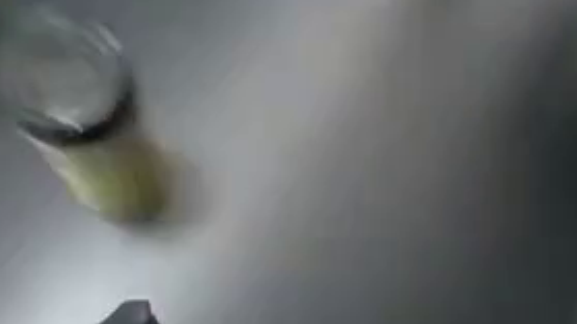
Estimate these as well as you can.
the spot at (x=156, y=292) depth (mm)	311
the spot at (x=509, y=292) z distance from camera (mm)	322
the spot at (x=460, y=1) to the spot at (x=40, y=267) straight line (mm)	263
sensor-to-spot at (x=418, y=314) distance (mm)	315
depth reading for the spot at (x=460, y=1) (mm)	381
